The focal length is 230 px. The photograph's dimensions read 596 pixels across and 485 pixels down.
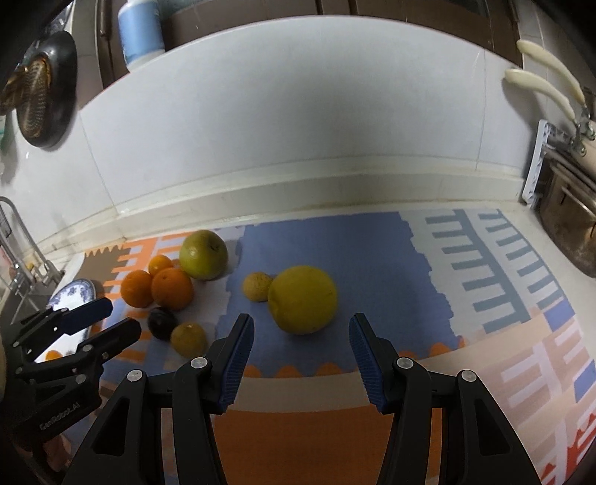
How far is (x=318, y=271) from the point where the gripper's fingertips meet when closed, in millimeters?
39

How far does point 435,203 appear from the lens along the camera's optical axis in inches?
10.48

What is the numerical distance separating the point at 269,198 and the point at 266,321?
164 mm

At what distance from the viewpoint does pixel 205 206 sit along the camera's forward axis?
0.286m

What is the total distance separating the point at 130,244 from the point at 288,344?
297 millimetres

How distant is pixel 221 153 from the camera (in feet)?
0.831

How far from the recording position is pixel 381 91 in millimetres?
203

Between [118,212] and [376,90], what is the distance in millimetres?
424

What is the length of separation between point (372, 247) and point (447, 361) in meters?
0.133

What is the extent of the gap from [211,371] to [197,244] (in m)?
0.145

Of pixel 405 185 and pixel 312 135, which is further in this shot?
pixel 405 185

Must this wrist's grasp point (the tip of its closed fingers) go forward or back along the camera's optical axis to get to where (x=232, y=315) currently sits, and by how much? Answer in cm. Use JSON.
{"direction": "forward", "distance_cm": 5.6}

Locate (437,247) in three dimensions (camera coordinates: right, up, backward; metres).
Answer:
(0.144, 0.010, -0.214)

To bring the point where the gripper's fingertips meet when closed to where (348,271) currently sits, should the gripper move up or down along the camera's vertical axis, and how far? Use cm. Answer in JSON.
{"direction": "up", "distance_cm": 2.3}

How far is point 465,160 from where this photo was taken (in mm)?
251

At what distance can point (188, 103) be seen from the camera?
0.666ft

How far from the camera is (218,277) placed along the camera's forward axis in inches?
8.67

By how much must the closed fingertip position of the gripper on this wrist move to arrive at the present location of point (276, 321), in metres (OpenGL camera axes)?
(-0.018, -0.007, -0.023)

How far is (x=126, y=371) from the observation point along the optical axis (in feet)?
0.473

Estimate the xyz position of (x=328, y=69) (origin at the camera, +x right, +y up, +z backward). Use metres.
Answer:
(0.029, 0.204, -0.188)

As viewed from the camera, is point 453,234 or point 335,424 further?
point 453,234

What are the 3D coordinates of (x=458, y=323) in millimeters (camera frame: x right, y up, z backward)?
(128, -54, -149)

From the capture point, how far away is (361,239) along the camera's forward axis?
0.772 feet

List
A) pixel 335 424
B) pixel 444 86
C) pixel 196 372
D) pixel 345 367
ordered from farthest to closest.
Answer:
pixel 444 86, pixel 345 367, pixel 335 424, pixel 196 372

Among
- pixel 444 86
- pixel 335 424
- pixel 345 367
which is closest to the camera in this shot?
pixel 335 424

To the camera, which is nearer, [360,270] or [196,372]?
[196,372]

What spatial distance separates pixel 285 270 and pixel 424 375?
11.2cm
